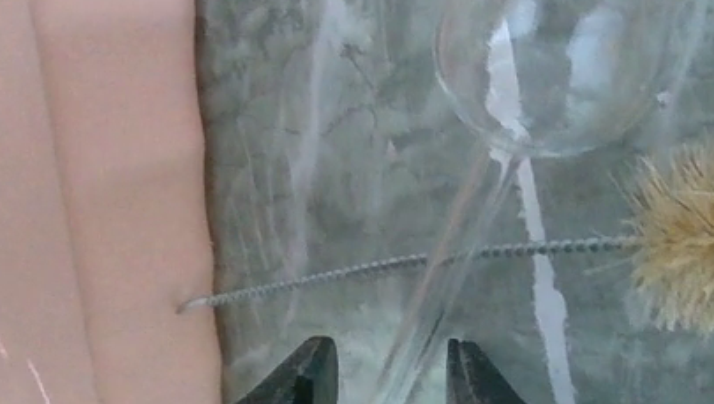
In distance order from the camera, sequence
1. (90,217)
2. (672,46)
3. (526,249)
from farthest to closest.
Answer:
1. (90,217)
2. (526,249)
3. (672,46)

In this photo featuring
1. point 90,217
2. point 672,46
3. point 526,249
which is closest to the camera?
point 672,46

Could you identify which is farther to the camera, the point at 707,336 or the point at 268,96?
the point at 268,96

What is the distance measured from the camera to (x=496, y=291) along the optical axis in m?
0.139

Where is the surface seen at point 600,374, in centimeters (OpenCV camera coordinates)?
(4.3, 3.0, 12.9)

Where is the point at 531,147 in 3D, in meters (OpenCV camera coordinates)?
(0.029, -0.009, 0.126)

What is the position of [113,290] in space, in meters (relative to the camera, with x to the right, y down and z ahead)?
(-0.052, 0.019, 0.168)

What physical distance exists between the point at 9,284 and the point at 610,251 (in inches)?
4.24

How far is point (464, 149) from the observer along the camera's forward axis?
13.5 cm

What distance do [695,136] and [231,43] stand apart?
0.326 feet

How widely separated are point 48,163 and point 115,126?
0.016 meters

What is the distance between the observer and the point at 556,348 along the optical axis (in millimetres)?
133

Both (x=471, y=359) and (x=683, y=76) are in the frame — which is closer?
(x=683, y=76)

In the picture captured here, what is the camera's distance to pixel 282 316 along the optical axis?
18.4cm

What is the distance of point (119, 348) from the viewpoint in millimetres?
175

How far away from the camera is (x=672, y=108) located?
0.108 metres

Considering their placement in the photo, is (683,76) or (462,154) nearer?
(683,76)

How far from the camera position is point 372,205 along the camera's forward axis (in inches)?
6.05

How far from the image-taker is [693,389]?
0.117 m

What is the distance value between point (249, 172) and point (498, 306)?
0.221ft

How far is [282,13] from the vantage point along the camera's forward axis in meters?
0.155

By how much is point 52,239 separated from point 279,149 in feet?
0.159

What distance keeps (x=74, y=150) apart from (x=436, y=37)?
7.0cm
